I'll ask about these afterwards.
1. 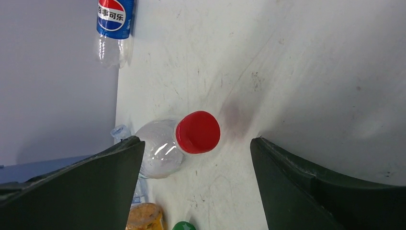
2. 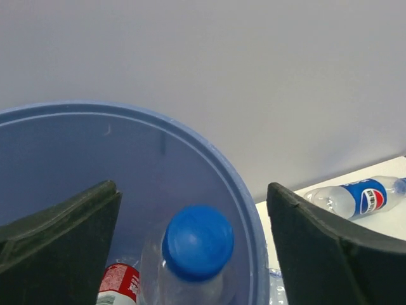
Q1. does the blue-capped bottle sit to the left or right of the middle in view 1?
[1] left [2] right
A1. 1

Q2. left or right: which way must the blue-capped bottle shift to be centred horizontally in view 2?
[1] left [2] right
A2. 1

